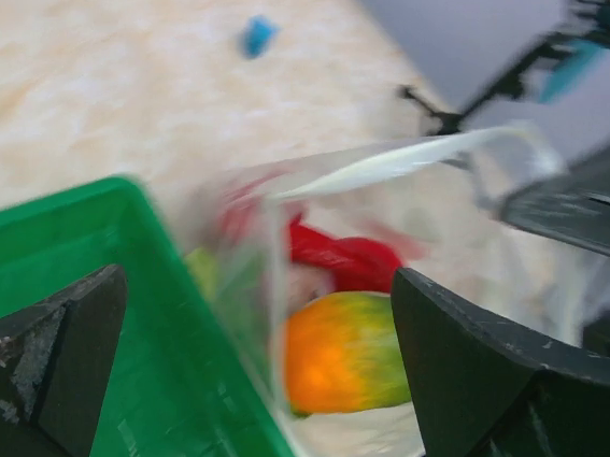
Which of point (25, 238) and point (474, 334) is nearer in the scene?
point (474, 334)

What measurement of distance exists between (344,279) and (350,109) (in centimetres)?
32.2

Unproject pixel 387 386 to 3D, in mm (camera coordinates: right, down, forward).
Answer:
(41, 80, 242)

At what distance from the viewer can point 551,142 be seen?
0.685m

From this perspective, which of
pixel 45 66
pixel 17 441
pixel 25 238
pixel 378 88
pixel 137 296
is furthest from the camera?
pixel 378 88

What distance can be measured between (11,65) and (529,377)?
0.470m

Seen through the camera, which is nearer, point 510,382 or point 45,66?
point 510,382

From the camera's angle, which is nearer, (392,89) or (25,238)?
(25,238)

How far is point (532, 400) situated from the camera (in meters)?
0.077

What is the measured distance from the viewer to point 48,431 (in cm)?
9.1

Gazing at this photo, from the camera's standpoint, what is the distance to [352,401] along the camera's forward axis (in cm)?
24.3

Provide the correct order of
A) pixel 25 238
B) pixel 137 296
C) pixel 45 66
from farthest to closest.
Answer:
1. pixel 45 66
2. pixel 137 296
3. pixel 25 238

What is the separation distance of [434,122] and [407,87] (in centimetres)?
8.4

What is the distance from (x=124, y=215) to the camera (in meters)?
0.345

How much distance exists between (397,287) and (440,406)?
1.60 inches

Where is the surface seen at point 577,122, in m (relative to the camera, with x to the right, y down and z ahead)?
(0.359, -0.142, 0.653)

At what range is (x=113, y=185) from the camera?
320 millimetres

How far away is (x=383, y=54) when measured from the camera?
686 millimetres

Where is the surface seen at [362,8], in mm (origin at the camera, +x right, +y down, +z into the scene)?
(93, -366, 775)

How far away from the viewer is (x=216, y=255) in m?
0.402

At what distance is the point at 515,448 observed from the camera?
82mm

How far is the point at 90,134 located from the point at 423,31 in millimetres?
545

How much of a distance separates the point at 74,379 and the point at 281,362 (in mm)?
163
